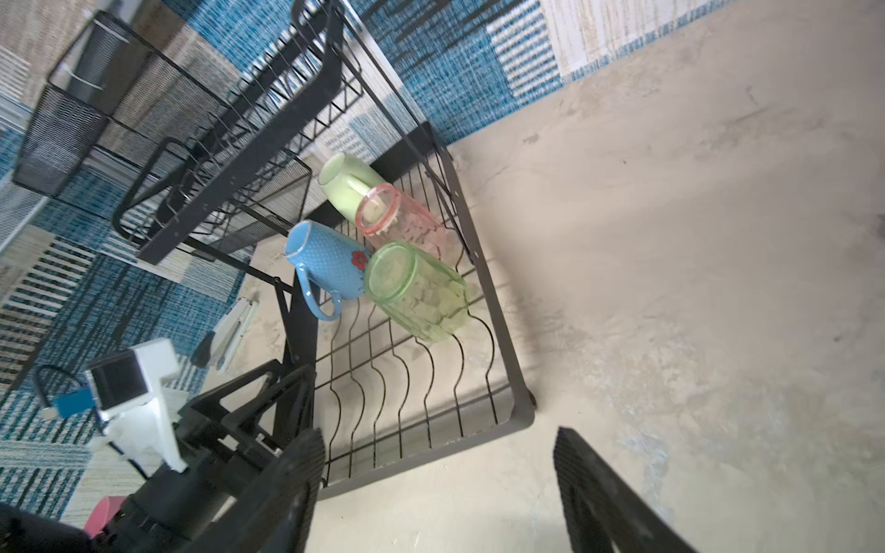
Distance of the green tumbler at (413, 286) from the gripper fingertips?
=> 7.8 inches
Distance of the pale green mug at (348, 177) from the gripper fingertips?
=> 15.3 inches
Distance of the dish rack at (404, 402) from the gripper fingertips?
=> 10.8 inches
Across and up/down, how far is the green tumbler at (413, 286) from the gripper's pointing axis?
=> left: 1.0 inches and down: 2.0 inches
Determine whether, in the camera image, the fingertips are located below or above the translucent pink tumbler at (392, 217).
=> below
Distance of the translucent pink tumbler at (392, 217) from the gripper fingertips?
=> 11.0 inches
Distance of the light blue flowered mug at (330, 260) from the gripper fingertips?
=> 13.8 inches
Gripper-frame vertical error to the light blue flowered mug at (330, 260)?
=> down: 3.2 inches
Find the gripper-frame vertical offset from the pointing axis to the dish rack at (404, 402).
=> down: 7.5 inches
